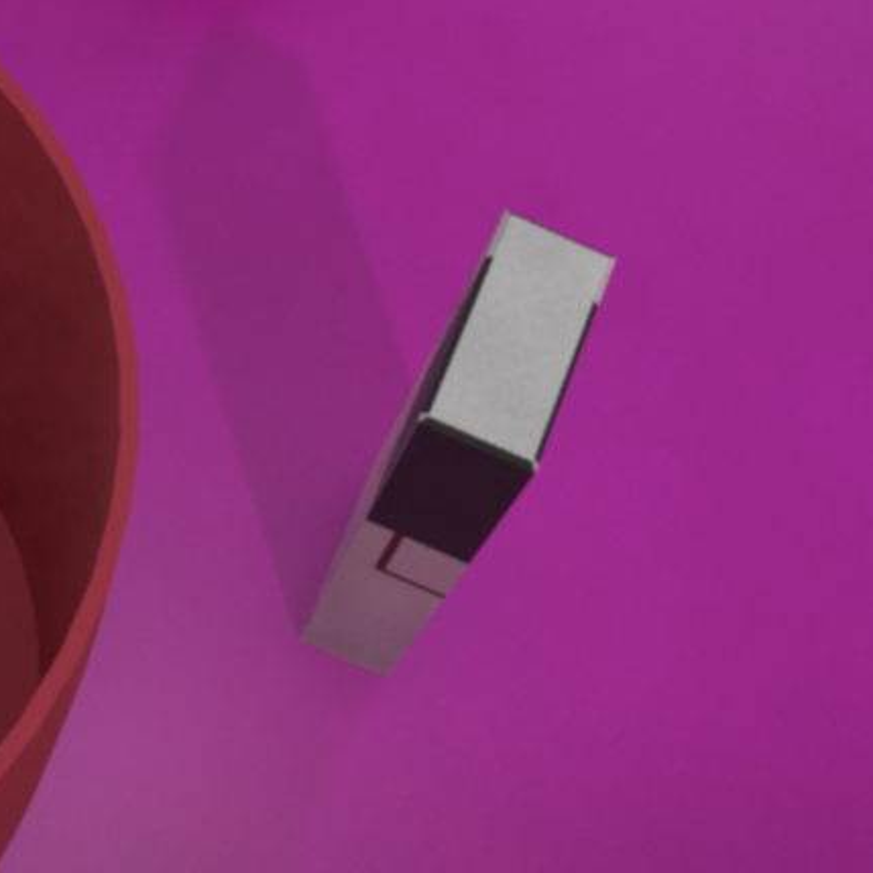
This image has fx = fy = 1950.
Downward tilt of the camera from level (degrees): 64
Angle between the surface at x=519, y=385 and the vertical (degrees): 90
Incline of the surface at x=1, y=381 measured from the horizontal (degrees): 87
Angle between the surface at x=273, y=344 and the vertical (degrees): 90
